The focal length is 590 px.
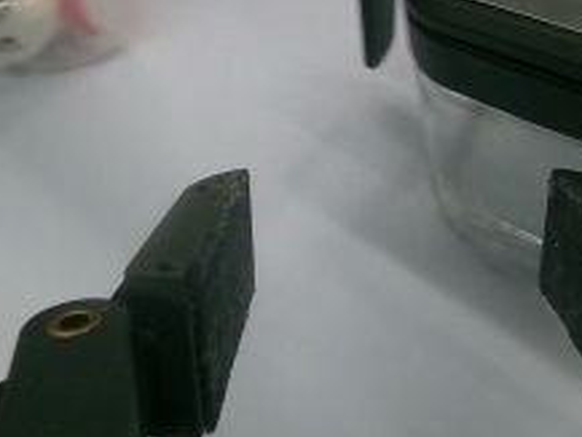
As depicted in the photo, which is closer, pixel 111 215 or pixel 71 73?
pixel 111 215

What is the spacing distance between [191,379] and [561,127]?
7.9 centimetres

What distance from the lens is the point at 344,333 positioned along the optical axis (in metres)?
0.170

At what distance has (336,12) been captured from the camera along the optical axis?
231 mm

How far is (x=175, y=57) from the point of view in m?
0.243

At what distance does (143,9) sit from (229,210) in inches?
8.03

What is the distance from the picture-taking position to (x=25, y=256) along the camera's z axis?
215 millimetres

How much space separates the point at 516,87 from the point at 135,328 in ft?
0.261

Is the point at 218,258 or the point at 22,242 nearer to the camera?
the point at 218,258

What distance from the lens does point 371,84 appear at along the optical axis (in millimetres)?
209

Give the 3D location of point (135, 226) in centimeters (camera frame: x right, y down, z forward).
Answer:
(-5.3, 0.2, 20.8)

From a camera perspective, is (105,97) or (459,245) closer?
(459,245)

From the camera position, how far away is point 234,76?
0.229 metres

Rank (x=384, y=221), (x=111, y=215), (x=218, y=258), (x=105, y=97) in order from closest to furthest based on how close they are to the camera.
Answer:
(x=218, y=258) → (x=384, y=221) → (x=111, y=215) → (x=105, y=97)

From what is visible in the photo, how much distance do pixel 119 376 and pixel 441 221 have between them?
5.24 inches

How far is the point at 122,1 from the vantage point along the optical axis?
269 millimetres

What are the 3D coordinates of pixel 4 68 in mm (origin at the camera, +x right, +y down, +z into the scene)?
(-119, -63, 254)

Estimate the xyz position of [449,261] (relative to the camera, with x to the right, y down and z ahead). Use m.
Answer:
(0.047, 0.013, 0.171)

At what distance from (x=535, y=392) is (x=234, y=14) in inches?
7.31

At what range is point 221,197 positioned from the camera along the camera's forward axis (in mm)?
92

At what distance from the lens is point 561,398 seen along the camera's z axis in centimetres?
14.6

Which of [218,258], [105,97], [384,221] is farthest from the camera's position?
[105,97]

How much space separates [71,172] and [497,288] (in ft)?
0.523
